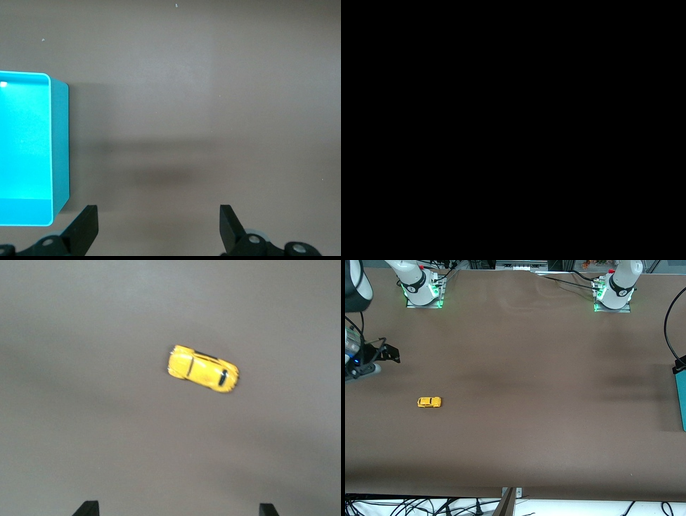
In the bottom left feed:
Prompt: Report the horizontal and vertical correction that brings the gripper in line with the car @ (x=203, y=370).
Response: 1.9cm to the right and 8.9cm up to line up with the car @ (x=203, y=370).

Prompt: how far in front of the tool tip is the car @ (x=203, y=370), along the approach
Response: It's 24.2cm.

